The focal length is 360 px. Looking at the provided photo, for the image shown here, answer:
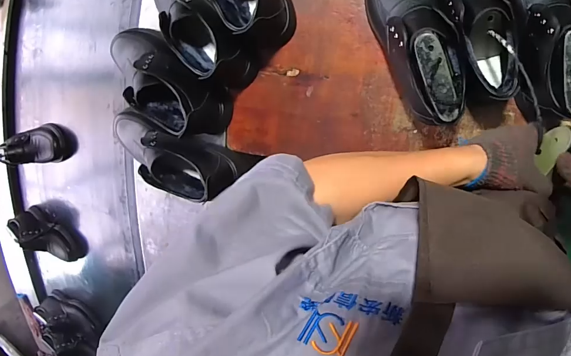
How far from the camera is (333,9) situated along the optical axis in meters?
0.532

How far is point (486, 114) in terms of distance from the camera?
1.635 feet

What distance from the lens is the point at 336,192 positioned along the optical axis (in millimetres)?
331

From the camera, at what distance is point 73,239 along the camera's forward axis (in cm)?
96.0

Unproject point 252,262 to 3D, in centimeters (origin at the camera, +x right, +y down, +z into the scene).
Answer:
(-2.2, 5.3, 22.3)

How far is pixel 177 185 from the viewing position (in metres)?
0.606

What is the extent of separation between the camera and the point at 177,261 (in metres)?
0.224

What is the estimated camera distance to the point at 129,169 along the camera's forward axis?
80.4 centimetres

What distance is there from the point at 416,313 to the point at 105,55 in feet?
2.765

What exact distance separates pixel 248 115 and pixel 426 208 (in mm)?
433

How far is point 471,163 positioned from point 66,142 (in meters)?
0.958

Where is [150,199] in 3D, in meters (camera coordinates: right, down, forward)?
(-0.295, 0.053, 0.750)

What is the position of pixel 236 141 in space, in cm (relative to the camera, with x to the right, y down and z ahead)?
(-8.8, -6.4, 64.6)

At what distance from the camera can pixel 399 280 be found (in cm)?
21.7

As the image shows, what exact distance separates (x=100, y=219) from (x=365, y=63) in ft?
2.570

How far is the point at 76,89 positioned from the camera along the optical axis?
812 millimetres
